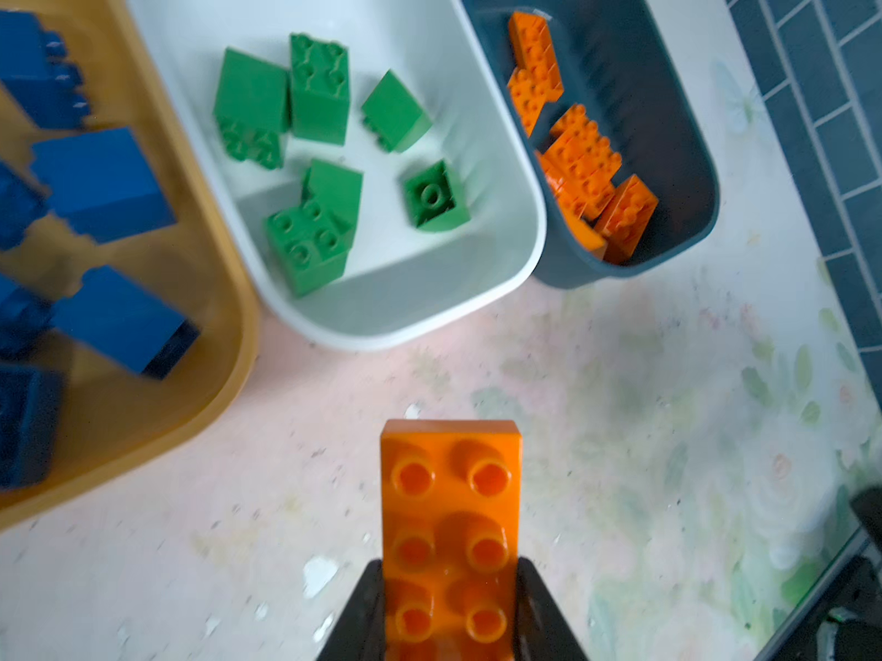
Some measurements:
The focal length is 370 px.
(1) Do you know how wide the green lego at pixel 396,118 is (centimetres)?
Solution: Roughly 3.3 cm.
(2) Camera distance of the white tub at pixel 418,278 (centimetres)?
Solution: Roughly 25.3 cm.
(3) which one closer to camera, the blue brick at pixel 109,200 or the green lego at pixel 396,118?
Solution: The blue brick.
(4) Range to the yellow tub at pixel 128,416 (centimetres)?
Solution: Roughly 18.8 cm.
